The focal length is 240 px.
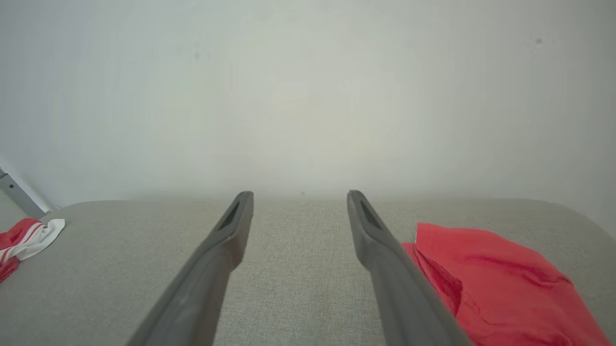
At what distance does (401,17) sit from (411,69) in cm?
7.8

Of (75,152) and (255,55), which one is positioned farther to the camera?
(75,152)

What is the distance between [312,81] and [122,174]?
0.60 meters

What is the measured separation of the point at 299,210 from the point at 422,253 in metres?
0.19

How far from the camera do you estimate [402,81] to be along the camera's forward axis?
38.8 centimetres

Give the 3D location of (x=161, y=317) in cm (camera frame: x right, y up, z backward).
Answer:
(-3.5, -3.5, -5.5)

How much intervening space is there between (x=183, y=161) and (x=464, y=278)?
590 mm

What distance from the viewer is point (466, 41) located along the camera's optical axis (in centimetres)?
34.2

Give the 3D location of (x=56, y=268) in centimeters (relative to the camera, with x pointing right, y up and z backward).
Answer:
(-37.4, -14.5, -33.3)

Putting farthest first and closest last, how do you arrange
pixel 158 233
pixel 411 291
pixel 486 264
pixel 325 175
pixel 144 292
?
pixel 325 175 → pixel 158 233 → pixel 144 292 → pixel 486 264 → pixel 411 291

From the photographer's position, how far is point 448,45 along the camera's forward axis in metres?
0.35

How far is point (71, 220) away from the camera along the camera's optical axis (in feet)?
1.48

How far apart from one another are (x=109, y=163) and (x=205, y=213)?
0.45m

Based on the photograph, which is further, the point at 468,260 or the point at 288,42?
the point at 288,42

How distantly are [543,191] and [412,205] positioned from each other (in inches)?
12.11

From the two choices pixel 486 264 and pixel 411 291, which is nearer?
pixel 411 291

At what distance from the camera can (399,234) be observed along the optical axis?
30.3 cm

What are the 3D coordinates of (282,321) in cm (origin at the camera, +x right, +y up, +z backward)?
(-2.4, -14.6, -22.7)

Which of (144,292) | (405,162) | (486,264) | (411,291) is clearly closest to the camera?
(411,291)

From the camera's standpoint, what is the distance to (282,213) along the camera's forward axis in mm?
375

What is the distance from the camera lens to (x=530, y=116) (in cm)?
37.5

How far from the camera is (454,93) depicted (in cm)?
38.2

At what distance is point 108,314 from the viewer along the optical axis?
0.26m
